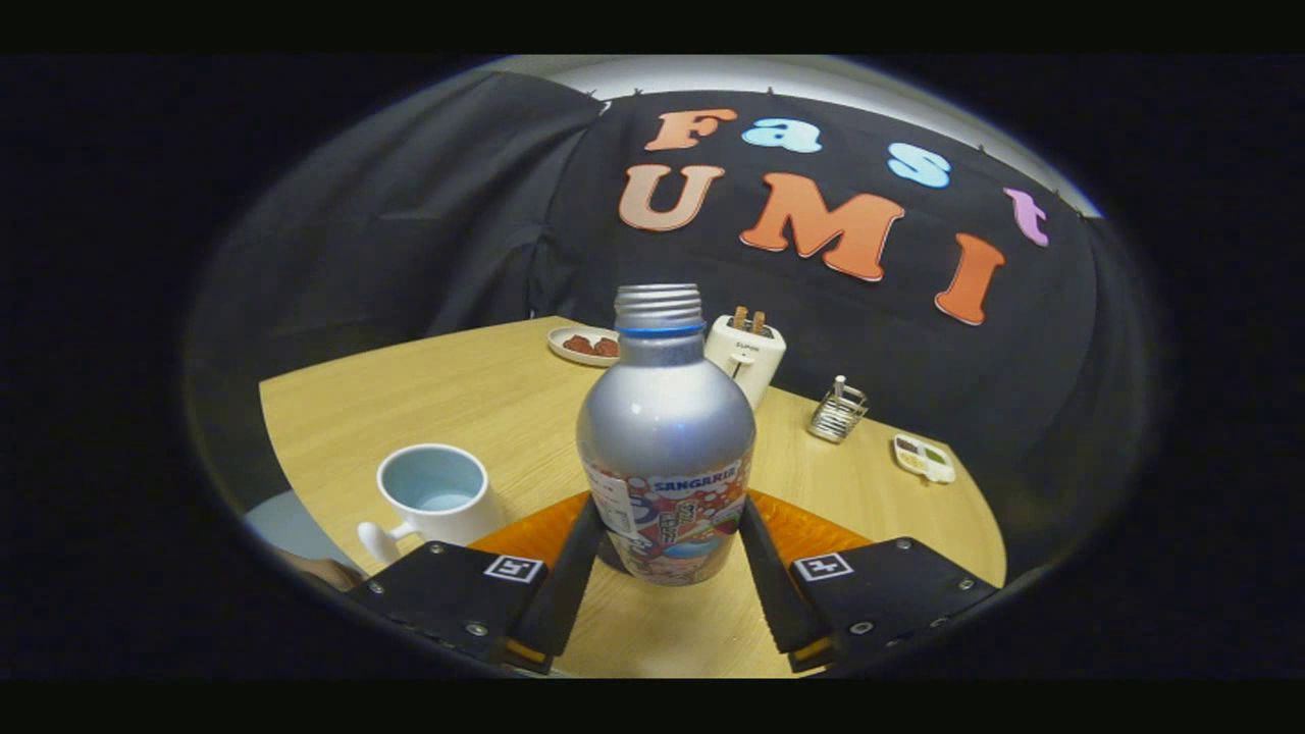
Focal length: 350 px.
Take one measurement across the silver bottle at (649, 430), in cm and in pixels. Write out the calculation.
True size ≈ 4.9 cm
Edges: (578, 418), (753, 448)
Size in the image = √((753 - 578)² + (448 - 418)²) = 178 px
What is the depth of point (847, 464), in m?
0.428
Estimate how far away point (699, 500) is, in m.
0.088
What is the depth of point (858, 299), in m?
0.657
